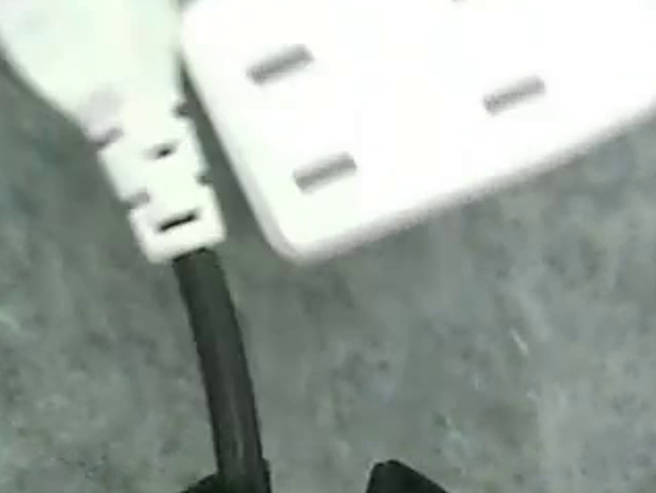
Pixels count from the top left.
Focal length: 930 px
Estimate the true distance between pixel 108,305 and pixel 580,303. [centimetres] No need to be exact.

About 6 centimetres.

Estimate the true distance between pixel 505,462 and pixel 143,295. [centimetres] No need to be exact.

About 6 centimetres.

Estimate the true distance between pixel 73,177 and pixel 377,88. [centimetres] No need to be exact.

About 5 centimetres.

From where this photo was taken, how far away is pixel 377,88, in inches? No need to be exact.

About 4 inches.

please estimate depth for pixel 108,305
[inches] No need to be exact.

About 5 inches.

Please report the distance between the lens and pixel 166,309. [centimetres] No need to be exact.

About 13 centimetres.

